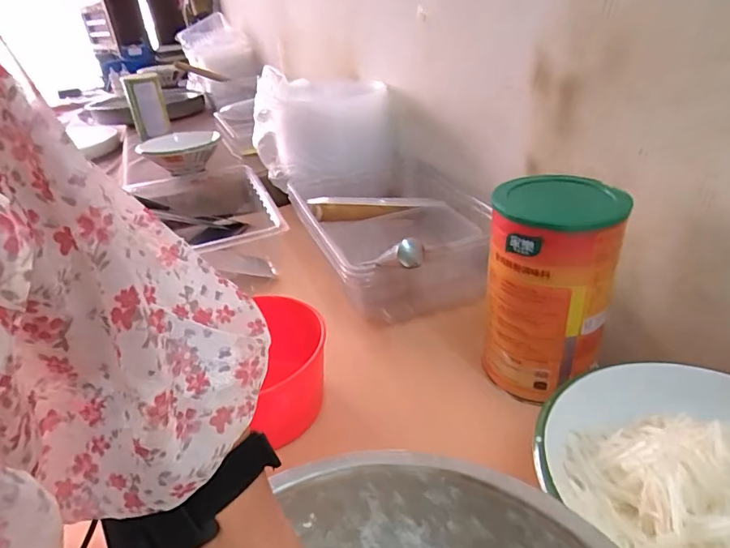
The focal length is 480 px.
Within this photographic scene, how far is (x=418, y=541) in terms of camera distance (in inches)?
14.92

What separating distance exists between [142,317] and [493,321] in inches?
16.00

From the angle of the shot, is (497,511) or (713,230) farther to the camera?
(713,230)

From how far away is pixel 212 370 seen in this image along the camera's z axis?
9.64 inches

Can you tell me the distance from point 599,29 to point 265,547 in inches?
22.42

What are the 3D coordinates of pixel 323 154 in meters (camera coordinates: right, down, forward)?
(-0.081, -0.233, 0.938)

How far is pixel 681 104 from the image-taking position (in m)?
0.450

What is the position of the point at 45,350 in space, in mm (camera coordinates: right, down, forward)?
(-132, 32, 199)

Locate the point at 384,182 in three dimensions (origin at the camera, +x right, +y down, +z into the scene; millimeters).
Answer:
(39, -179, 947)

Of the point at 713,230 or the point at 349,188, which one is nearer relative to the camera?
the point at 713,230

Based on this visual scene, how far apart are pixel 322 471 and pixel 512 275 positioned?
25.9 cm

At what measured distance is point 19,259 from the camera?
11.4 centimetres

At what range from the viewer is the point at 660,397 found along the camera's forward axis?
1.452 ft

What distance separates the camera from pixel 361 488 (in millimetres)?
374

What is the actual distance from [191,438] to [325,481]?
0.556 ft

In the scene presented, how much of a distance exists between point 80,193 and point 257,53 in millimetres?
2198

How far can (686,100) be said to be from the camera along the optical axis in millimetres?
446

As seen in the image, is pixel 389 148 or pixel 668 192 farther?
pixel 389 148

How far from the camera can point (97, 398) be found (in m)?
0.225

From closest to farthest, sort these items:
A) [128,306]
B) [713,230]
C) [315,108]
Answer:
[128,306] → [713,230] → [315,108]

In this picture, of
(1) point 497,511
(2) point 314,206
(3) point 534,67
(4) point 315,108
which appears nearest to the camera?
(1) point 497,511

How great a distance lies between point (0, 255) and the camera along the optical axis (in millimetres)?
111

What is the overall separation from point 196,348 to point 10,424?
9.0 centimetres
